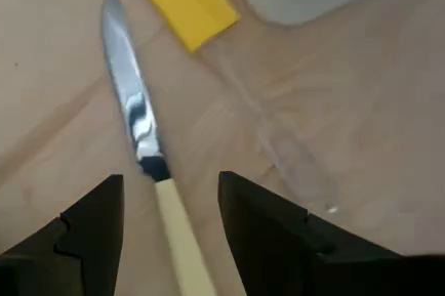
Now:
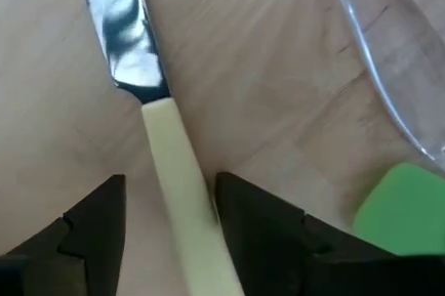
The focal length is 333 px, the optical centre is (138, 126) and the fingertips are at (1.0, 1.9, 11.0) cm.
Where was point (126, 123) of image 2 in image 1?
[143, 197]
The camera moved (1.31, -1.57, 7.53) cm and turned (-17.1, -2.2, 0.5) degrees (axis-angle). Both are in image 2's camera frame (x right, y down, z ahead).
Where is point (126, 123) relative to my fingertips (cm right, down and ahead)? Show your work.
In image 1: (143, 197)
Lens distortion: small
Corrected for the turn = (143, 197) rotated by (17.1, 2.2, -0.5) degrees = (156, 96)
Shift in x = 156 - 126 = 30 px
Pixels from centre = 156 - 138 = 18 px
Depth = (focal length * move right - pixels from centre * move ahead) / shift = (333 * 1.31 - 18 * 7.53) / 30 = (436.23 - 135.54) / 30 = 300.69 / 30 = 10.0 cm
Right of the camera = (x - centre x) * depth / focal length = (126 - 138) * 10.0 / 333 = -0.4 cm
Down from the camera = (y - centre y) * depth / focal length = (123 - 126) * 10.0 / 333 = -0.1 cm
From the fingertips = (right, down, depth) - fingertips = (-0.4, -0.1, 10.0) - (1.0, 1.9, 11.0) = (-1.4, -2.0, -1.0) cm
Would the fingertips close on that exact spot? no
